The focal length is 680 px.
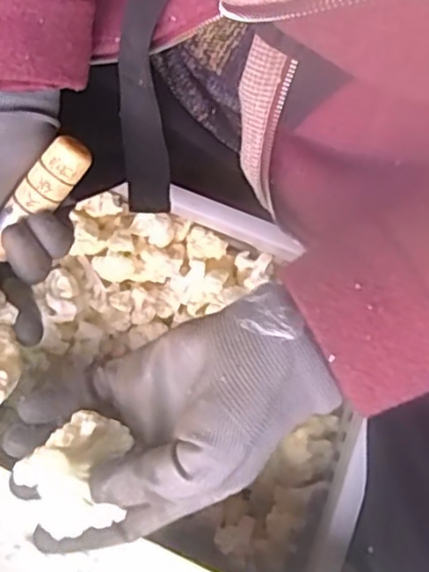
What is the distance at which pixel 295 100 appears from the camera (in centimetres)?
34.2

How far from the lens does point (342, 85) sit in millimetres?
330

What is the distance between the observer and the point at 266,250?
60.4 cm

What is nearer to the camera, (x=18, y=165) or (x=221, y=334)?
(x=221, y=334)

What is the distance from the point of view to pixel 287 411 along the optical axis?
316mm

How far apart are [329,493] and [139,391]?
0.926 feet

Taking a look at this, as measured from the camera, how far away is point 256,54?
332mm

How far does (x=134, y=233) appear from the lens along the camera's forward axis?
59.0 cm

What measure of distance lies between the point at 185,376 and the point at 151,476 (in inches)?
1.87

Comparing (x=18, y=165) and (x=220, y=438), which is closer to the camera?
(x=220, y=438)

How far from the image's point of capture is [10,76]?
0.370m

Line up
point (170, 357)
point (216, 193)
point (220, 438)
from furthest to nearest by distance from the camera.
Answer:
point (216, 193) → point (170, 357) → point (220, 438)

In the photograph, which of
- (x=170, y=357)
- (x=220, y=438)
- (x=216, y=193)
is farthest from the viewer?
(x=216, y=193)

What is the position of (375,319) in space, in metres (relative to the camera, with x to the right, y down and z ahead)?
(0.071, 0.013, 0.312)

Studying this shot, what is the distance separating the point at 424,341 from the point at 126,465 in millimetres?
146

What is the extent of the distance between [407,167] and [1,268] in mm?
246

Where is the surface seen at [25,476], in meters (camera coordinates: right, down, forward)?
(-0.092, 0.089, 0.344)

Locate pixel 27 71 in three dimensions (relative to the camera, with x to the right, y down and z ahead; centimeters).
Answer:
(-10.8, -12.4, 37.4)

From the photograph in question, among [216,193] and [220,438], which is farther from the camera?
[216,193]

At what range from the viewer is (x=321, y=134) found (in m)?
0.351

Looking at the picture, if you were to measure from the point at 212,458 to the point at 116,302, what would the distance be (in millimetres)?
304

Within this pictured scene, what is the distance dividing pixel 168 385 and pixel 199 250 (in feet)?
0.884

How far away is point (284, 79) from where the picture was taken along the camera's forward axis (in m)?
0.334
